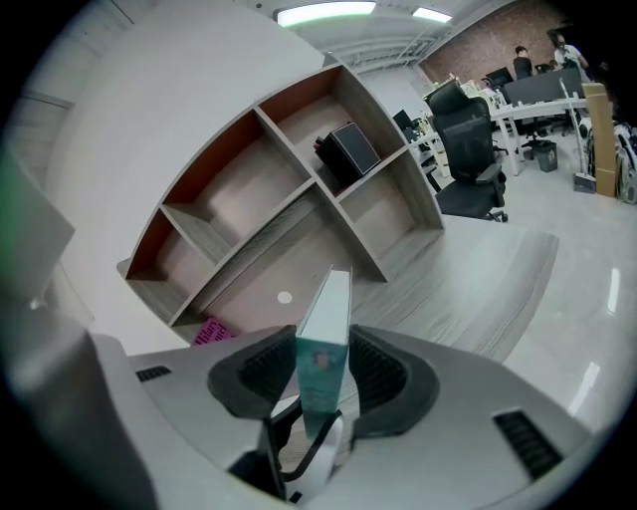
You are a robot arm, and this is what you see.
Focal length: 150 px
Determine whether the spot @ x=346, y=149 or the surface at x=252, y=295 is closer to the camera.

The spot @ x=346, y=149.

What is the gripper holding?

A teal and white book or box

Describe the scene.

A gripper is in front of a wooden shelf unit with several compartments, which appears tilted in the view. A dark box-like object sits in one compartment and a small pink item is lower down. Behind it is an office with a black chair, white desks, a brick wall and a couple of people.

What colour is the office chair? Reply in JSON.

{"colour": "black"}

